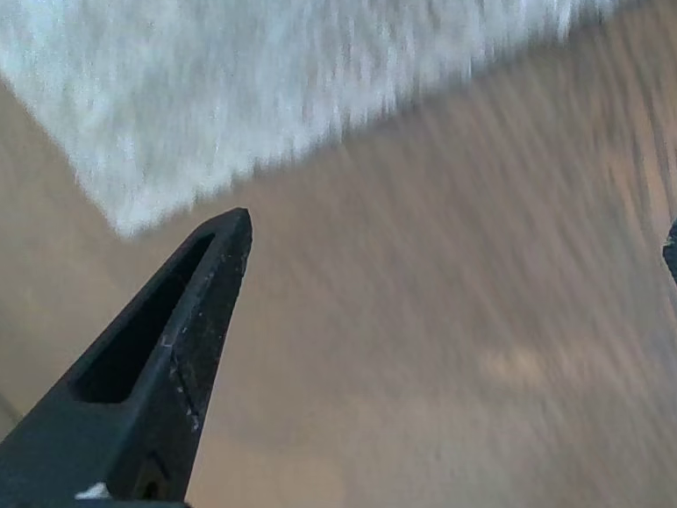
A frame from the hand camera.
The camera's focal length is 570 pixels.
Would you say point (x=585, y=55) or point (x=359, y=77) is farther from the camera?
Point (x=359, y=77).
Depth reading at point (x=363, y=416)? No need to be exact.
29 centimeters.
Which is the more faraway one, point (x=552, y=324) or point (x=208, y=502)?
Point (x=208, y=502).
